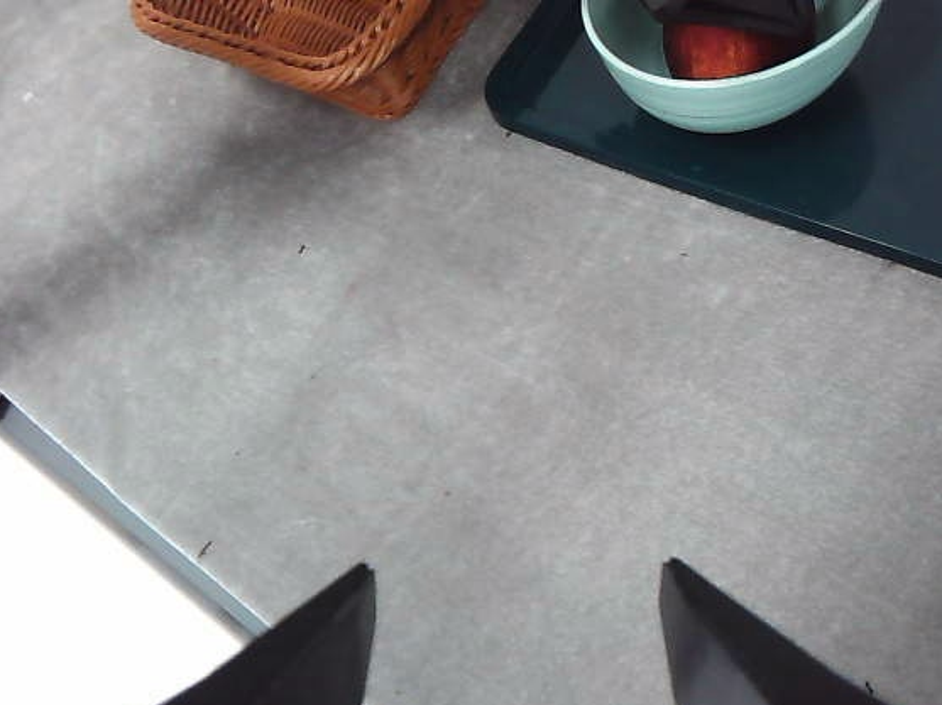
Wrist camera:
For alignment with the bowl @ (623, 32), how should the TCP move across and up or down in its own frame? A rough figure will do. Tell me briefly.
You'd move 5 centimeters to the right and 10 centimeters up.
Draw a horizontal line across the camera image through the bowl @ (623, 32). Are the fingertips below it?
Yes.
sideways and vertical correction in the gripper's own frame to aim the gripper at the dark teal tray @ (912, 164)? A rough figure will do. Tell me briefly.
You'd move 16 centimeters to the right and 5 centimeters up.
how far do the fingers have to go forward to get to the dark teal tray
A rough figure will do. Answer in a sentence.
Along where the gripper points, the separation between its tips and the dark teal tray is 22 centimeters.
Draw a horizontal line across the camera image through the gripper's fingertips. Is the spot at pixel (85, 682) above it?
No.
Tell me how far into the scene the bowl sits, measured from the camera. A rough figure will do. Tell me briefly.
The camera is separated from the bowl by 33 centimeters.
